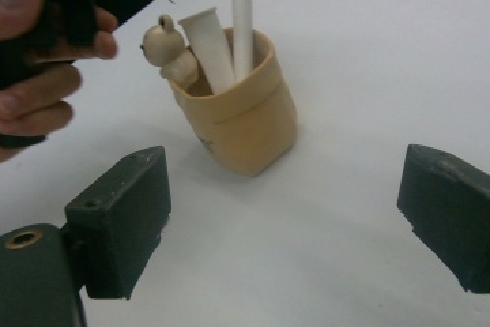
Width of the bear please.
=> 2.3 cm
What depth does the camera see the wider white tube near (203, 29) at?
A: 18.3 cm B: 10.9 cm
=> A
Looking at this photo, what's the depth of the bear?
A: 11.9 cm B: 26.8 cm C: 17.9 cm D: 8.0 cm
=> C
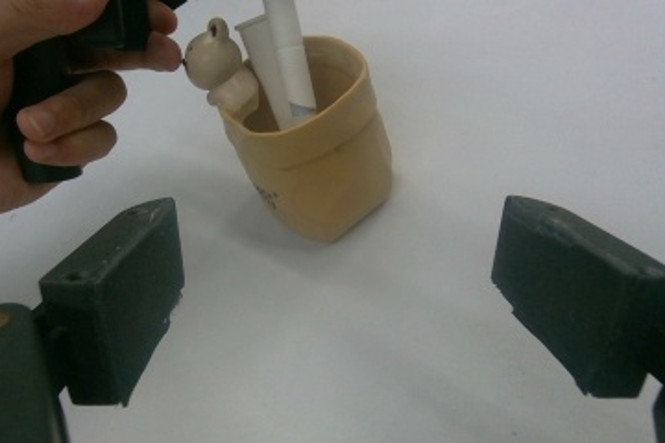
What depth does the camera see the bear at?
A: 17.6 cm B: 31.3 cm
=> A
